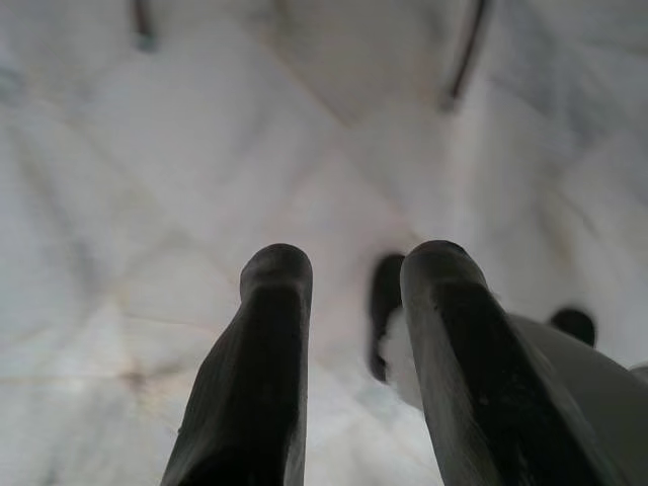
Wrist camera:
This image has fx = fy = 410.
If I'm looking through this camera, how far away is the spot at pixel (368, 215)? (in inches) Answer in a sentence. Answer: The distance between the lens and the spot at pixel (368, 215) is 23.7 inches.
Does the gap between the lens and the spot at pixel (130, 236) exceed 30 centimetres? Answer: Yep
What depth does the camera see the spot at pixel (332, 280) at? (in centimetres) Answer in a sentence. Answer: Looking through the camera, the spot at pixel (332, 280) is about 60.5 centimetres away.
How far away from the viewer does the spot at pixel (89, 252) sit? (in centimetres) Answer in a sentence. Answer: The estimated depth of the spot at pixel (89, 252) from the camera is 60.2 centimetres.
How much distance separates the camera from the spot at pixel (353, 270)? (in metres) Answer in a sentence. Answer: The spot at pixel (353, 270) appears at a camera distance of 0.605 metres.
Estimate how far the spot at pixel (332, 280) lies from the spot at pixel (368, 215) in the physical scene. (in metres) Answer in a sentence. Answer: A straight line from the spot at pixel (368, 215) to the spot at pixel (332, 280) would be 0.109 metres long.
